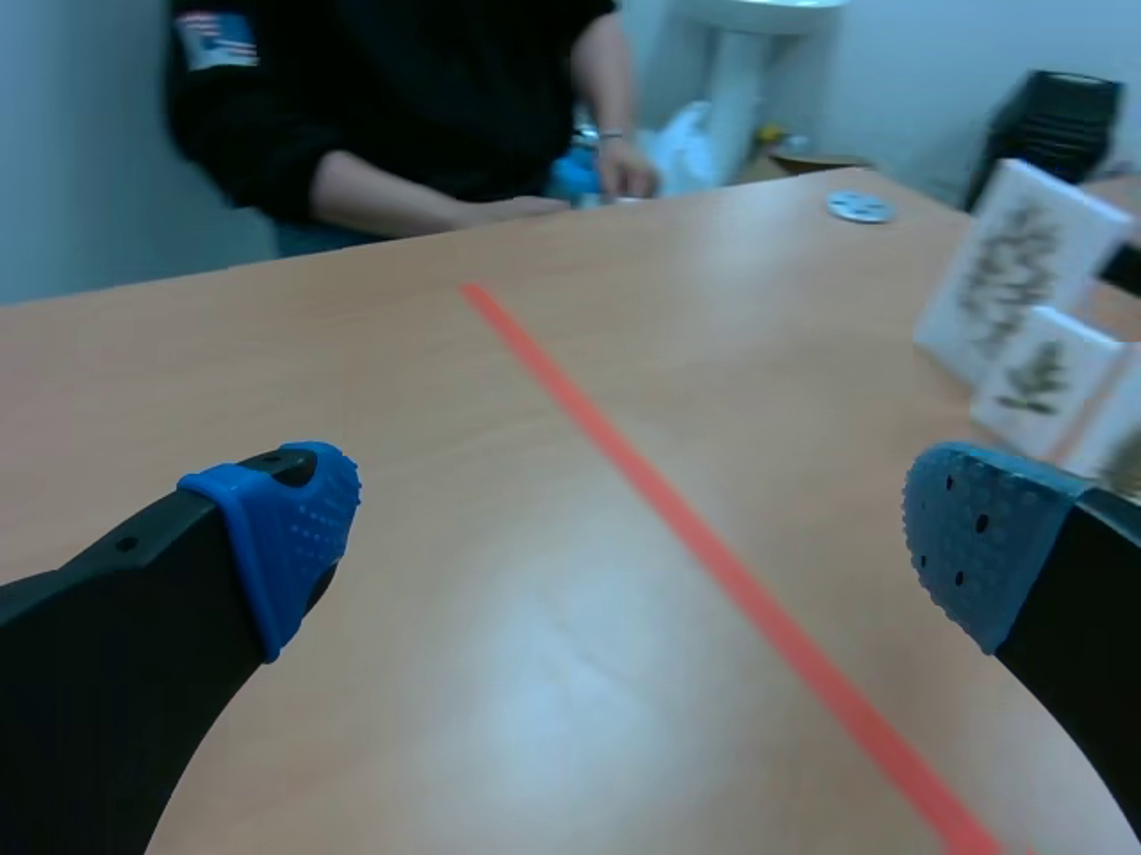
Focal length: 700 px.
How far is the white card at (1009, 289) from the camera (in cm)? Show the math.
True size ≈ 14.9 cm
Edges: (958, 375), (1071, 187)
Size in pixels = √((1071 − 958)² + (375 − 187)²) = 219 px
Depth = focal length × true size / size in pixels = 700 × 14.9 / 219 = 47.6 cm
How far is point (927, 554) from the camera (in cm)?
10.2
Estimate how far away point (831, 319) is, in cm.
58.7
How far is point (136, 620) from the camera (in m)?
0.070
